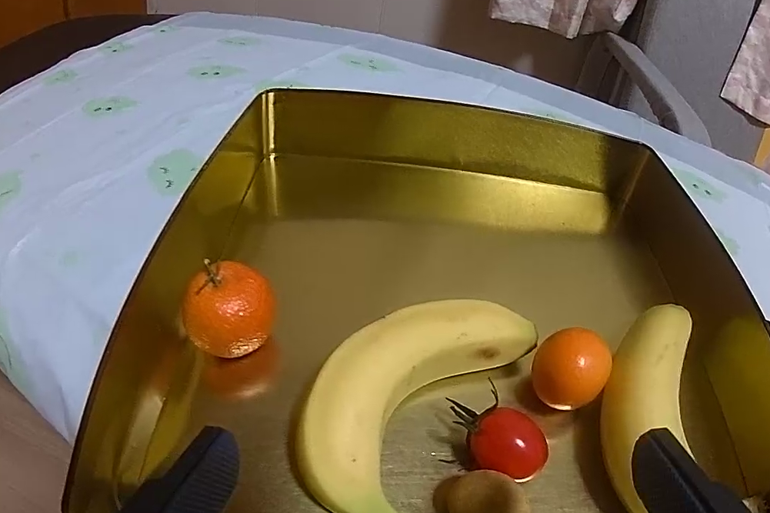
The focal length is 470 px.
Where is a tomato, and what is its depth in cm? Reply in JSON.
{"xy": [508, 444], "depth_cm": 16.8}
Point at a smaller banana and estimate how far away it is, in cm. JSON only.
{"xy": [639, 394], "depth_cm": 18.3}
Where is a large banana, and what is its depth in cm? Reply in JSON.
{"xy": [362, 409], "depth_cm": 16.2}
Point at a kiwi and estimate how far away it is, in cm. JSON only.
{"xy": [489, 505], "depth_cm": 15.2}
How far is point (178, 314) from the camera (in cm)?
19.1
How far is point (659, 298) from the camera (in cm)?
27.5
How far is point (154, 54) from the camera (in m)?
0.46
